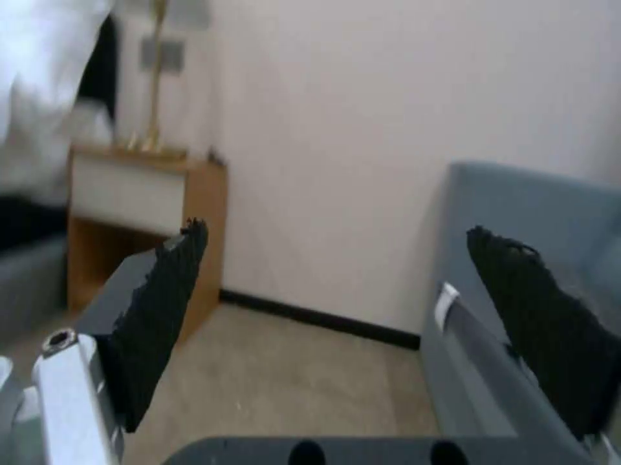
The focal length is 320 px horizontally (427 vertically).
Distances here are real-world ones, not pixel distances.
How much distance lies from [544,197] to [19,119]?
4.742 ft

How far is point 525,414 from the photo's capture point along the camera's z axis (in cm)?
47.8

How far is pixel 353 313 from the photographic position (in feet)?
4.138

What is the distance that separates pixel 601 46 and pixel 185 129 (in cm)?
148.6

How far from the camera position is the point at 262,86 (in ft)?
3.944

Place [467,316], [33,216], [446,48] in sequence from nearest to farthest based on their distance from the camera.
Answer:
1. [467,316]
2. [33,216]
3. [446,48]

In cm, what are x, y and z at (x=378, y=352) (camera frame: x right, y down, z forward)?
(25.2, 33.8, 118.4)

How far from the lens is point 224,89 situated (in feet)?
4.006

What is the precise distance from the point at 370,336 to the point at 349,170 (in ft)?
1.655

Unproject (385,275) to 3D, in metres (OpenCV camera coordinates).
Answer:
(0.292, 0.125, 1.229)

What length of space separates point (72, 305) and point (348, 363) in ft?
3.069

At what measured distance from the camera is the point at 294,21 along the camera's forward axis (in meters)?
1.160

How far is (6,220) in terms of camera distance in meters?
0.843

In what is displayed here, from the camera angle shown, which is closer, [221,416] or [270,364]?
[221,416]

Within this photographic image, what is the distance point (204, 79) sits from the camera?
1226mm

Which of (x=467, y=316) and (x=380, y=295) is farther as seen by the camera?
(x=380, y=295)

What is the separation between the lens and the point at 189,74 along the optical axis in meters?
1.231

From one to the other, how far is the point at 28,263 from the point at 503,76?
1560mm

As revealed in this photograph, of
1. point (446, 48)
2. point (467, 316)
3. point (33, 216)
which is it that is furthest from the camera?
point (446, 48)

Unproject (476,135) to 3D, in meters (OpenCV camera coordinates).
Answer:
(0.595, -0.263, 1.127)

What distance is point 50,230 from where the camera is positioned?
0.973 m

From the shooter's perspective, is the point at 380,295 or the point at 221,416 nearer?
the point at 221,416

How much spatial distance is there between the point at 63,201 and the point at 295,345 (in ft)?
2.789
